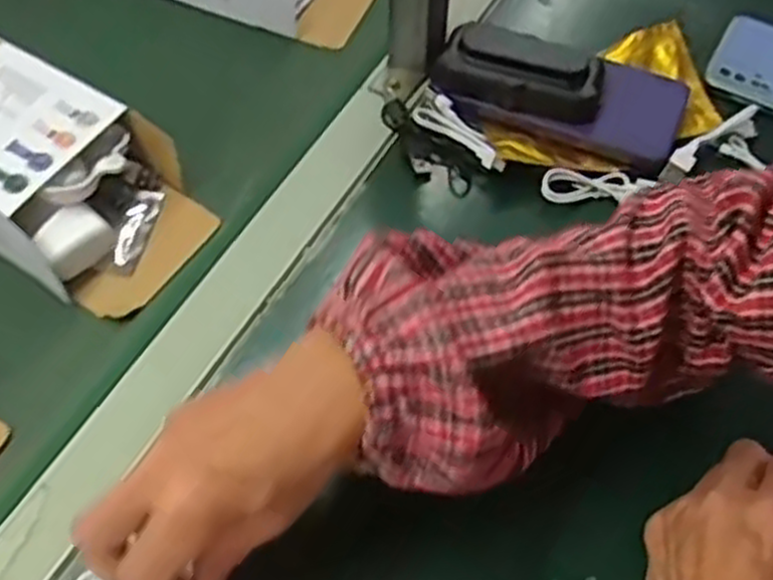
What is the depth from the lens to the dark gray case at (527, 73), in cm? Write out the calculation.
Opposite edges: (440, 54), (601, 94)
Actual span across the line of sight ≈ 11.2 cm
Span in pixels = √((601 - 440)² + (94 - 54)²) = 166 px
Focal length ≈ 790 px
Distance = focal length × actual span / span in pixels = 790 × 11.2 / 166 = 53.3 cm
